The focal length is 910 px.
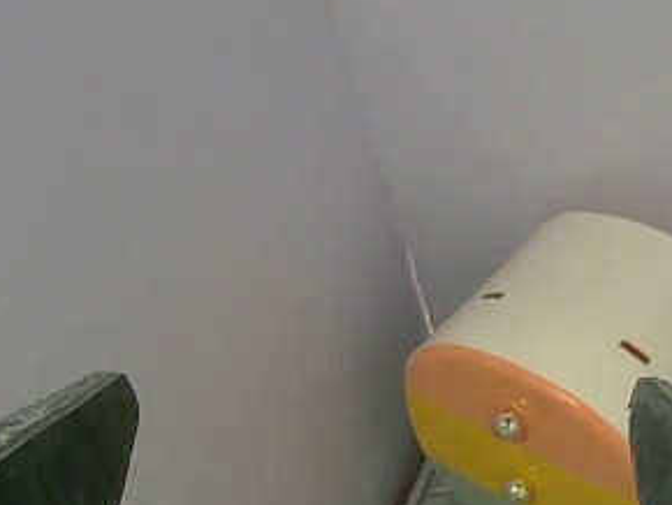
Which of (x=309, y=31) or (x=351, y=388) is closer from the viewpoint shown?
(x=309, y=31)

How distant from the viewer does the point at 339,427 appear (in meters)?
0.744

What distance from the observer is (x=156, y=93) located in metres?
0.519

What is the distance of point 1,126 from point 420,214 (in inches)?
16.90

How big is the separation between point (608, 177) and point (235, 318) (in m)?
0.303

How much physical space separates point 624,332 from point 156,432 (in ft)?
1.001

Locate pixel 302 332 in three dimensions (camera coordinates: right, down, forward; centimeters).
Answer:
(-2.4, 6.0, 67.9)

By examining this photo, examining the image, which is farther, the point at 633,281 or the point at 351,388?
the point at 351,388

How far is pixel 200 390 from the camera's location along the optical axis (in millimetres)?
574

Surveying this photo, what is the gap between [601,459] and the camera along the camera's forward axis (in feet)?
1.858

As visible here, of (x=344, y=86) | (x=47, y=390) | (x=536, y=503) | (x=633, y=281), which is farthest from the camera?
(x=344, y=86)

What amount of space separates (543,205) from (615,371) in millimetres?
196

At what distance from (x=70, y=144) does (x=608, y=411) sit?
1.138ft

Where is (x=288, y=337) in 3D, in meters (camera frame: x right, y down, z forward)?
(-0.033, 0.062, 0.662)

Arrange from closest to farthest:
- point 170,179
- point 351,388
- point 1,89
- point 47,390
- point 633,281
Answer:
point 1,89 → point 47,390 → point 170,179 → point 633,281 → point 351,388

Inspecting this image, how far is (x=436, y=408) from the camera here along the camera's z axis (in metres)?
0.676

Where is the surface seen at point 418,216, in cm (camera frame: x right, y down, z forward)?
(7.3, -3.1, 79.5)

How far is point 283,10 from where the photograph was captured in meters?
0.626

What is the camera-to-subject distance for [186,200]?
1.804ft

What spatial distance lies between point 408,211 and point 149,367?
1.095 feet

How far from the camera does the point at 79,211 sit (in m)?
0.475

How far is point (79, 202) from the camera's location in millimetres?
475
